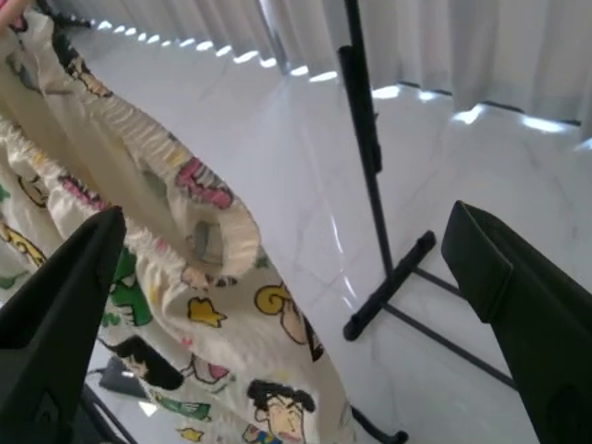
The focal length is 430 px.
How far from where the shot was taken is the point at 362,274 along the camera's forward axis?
1.296 meters

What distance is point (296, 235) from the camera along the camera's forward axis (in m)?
1.451

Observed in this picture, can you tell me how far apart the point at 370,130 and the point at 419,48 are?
78.8cm

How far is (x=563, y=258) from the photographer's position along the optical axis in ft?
3.851

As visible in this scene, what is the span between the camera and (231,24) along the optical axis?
6.637ft

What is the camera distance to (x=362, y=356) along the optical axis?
114.7 centimetres

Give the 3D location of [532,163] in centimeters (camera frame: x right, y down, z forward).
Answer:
(70.5, -17.6, 137.2)

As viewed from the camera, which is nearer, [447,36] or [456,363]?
[456,363]

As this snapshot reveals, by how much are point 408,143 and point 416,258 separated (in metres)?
0.484

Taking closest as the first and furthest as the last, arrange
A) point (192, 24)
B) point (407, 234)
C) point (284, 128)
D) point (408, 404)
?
point (408, 404), point (407, 234), point (284, 128), point (192, 24)

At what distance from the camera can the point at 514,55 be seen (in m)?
1.331

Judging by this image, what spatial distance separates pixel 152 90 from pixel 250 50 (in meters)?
0.609

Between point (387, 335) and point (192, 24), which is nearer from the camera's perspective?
point (387, 335)

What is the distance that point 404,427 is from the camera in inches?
40.06

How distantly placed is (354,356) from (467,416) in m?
0.289

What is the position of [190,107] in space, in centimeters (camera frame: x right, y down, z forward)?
(-52.6, -56.5, 209.5)

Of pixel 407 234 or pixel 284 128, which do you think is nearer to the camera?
pixel 407 234

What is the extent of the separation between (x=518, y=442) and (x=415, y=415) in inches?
8.14

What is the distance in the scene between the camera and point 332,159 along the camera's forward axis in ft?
5.297

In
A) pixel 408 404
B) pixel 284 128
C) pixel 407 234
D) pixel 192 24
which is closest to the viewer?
pixel 408 404

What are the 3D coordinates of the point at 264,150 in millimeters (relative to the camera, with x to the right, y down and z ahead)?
(-132, -291, 1748)

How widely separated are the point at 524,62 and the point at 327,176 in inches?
26.65

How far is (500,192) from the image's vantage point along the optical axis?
1.346m
